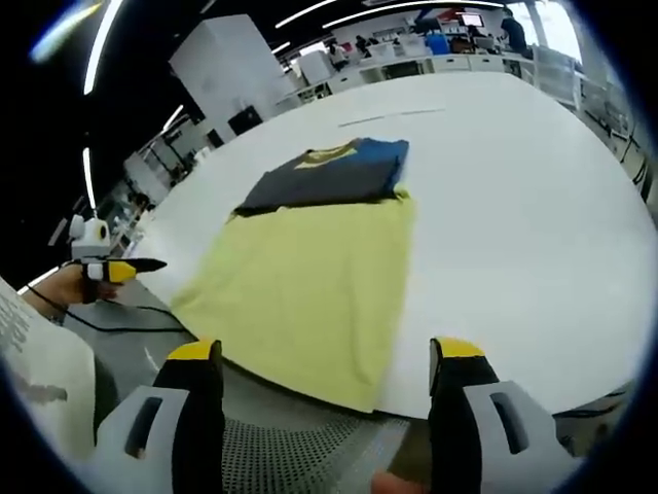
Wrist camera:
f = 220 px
> Can you tell how much farther the camera is from the surface at (x=270, y=205) than from the surface at (x=332, y=261)?
(A) 77 millimetres
(B) 133 millimetres
B
> Can you tell how much farther the camera is from the surface at (x=165, y=205) than from the surface at (x=409, y=142)?
(A) 201 millimetres
(B) 798 millimetres
(C) 319 millimetres
(D) 504 millimetres
B
> Can you tell how much farther the camera is from the surface at (x=240, y=100) than from the surface at (x=286, y=188)?
(A) 1959 millimetres
(B) 426 millimetres
(C) 198 millimetres
(D) 913 millimetres
A
> camera to the surface at (x=253, y=66) distance pls
(A) 1030 millimetres
(B) 4387 millimetres
(C) 2126 millimetres
(D) 499 millimetres
C
> Estimate the distance that separates the surface at (x=240, y=100) and the surface at (x=286, y=188).
(A) 1823 millimetres
(B) 2964 millimetres
B
